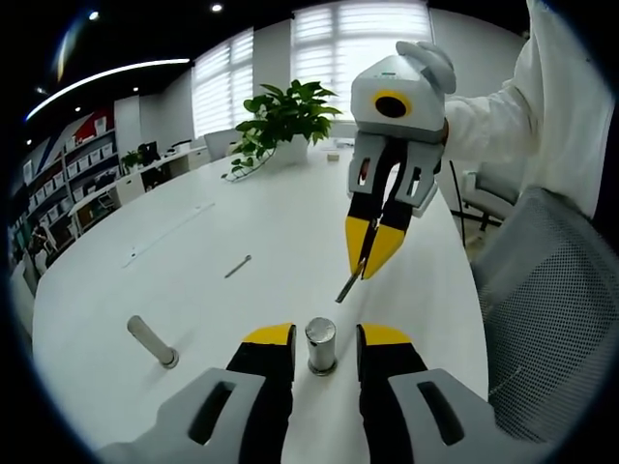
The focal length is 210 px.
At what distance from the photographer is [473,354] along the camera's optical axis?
14.1cm

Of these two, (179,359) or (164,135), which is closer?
(179,359)

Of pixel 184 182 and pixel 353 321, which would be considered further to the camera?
pixel 184 182

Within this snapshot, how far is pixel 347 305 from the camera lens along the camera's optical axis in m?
0.216

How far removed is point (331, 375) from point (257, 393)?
12.5cm

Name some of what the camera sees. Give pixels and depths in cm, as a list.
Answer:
- upright metal pin (321,344): 11.8 cm

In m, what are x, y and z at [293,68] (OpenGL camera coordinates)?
(-0.365, 2.140, -1.939)

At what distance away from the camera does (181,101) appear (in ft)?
9.385

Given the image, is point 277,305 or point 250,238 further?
point 250,238

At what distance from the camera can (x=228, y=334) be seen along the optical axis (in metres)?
0.180

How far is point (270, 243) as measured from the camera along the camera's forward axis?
32.4 centimetres

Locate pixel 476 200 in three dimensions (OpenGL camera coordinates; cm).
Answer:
(116.2, 26.5, -120.4)

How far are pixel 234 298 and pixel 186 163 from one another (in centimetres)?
315.6

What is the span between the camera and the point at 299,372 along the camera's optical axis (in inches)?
5.92

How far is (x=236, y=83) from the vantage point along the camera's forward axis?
7.715ft

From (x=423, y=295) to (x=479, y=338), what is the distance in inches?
3.68

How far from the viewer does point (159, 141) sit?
361.5cm

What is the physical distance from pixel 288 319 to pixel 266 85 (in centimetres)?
81.4
